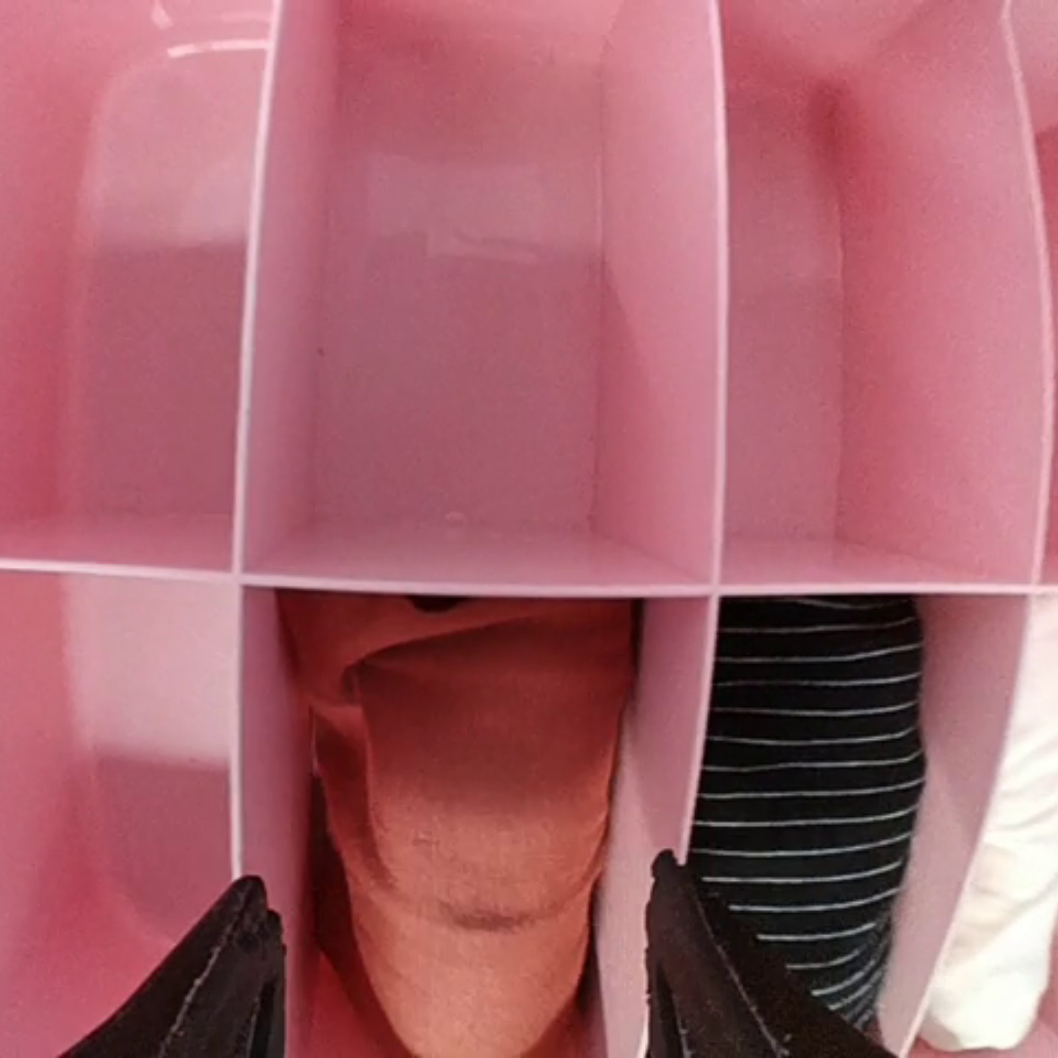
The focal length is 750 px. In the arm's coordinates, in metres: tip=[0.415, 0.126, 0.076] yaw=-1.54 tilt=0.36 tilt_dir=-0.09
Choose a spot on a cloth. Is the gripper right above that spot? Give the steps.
Cloth: at (466, 721)
Where the gripper would land: (457, 847)
Gap right in the picture ≈ 0.002 m
Gap up in the picture ≈ 0.021 m
Picture right, in the arm's axes = (cos(yaw), sin(yaw)) = (cos(-1.54), sin(-1.54)) = (0.031, -1.000)
Picture up, in the arm's axes = (-sin(yaw), cos(yaw)) = (1.000, 0.031)
Move = gap right · picture right + gap up · picture up = 0.002 · (0.031, -1.000) + 0.021 · (1.000, 0.031) = (0.021, -0.001) m
Goal = tip + move = (0.415, 0.126) + (0.021, -0.001) = (0.436, 0.125) m
Length of the move = √(0.021² + (-0.001)²) = 0.021 m
Lined up (within 0.02 m)? 0.021 ≥ 0.02, so no
